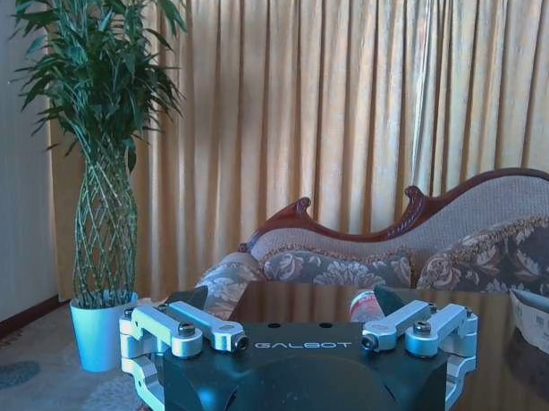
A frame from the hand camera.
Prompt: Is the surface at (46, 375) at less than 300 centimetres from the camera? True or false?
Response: true

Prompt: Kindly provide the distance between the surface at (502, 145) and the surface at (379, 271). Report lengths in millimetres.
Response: 1403

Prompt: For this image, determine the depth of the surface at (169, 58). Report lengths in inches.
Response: 93.3

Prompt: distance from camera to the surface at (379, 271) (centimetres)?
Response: 159.3

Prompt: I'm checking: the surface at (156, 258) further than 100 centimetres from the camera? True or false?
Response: true

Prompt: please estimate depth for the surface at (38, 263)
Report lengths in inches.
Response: 94.4

